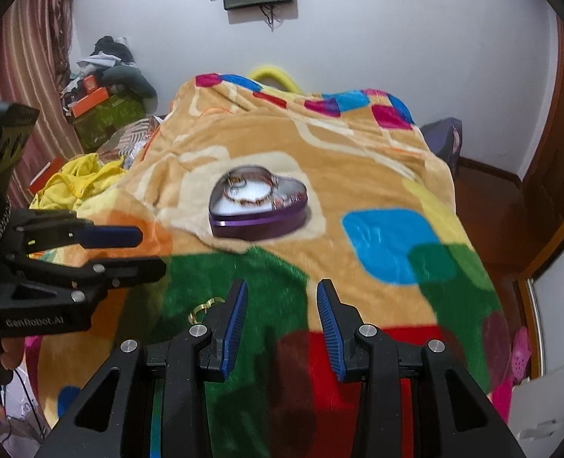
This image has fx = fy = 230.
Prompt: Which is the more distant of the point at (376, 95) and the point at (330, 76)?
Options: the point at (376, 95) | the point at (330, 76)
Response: the point at (330, 76)

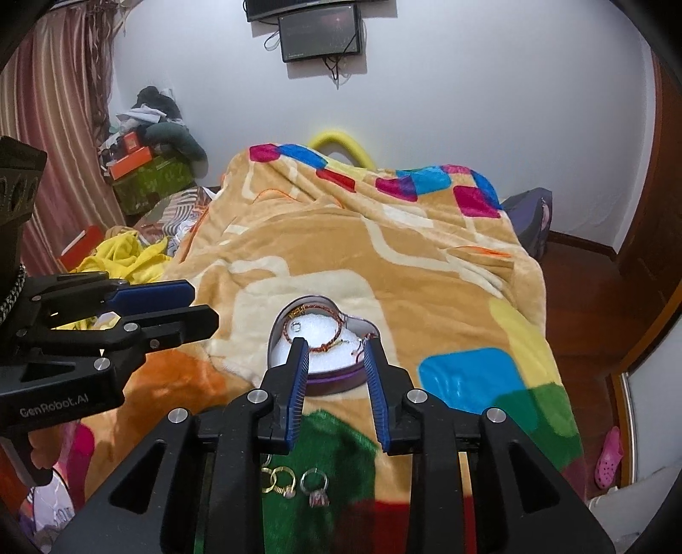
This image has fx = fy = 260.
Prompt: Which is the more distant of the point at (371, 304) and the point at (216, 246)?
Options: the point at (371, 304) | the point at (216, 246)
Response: the point at (216, 246)

